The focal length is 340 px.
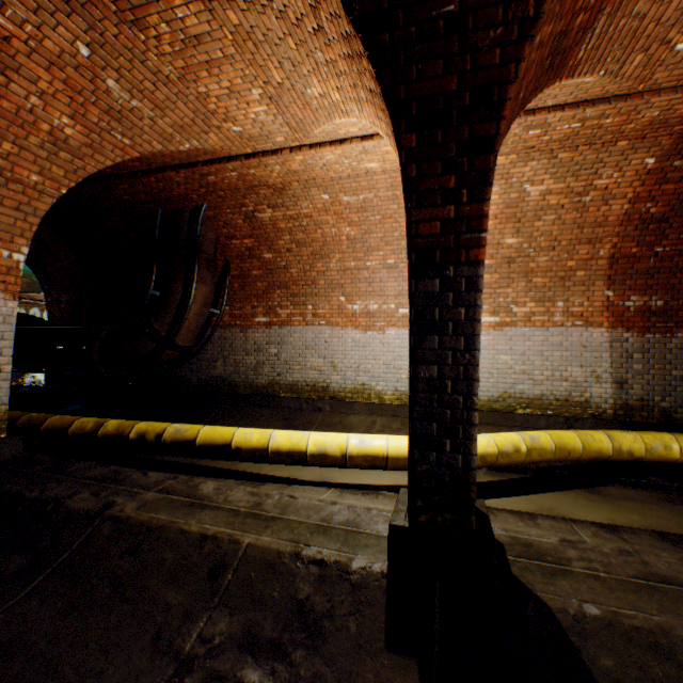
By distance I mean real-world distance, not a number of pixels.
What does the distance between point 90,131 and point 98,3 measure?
53.8 inches

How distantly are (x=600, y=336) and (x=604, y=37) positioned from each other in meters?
4.80

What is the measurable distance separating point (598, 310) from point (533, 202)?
2.32 m

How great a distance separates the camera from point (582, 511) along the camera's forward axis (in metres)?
3.99

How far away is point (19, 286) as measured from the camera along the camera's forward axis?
3998mm

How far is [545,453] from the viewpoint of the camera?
4.61 metres

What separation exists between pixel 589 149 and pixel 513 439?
428 centimetres

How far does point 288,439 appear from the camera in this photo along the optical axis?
430 cm

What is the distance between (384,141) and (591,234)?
4.01 meters

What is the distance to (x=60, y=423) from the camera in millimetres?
4848

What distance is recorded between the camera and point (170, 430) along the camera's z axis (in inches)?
179

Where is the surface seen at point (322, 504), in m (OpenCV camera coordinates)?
(-0.16, 1.39, 2.92)

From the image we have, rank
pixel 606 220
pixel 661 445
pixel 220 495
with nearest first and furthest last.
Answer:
pixel 220 495 < pixel 661 445 < pixel 606 220

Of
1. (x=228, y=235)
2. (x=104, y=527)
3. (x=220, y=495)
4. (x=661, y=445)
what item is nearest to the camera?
(x=104, y=527)

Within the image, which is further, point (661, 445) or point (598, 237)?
point (598, 237)

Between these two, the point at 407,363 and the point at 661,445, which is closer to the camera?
the point at 661,445

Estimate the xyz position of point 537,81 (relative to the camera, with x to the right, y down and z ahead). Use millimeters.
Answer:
(1529, -2029, 2666)

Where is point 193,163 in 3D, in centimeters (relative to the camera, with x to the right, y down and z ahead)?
(-244, -293, 564)

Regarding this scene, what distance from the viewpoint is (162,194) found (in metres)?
6.62

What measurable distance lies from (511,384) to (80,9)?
7.67 metres

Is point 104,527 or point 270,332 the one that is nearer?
point 104,527

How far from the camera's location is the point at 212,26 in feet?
10.7

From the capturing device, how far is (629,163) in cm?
505
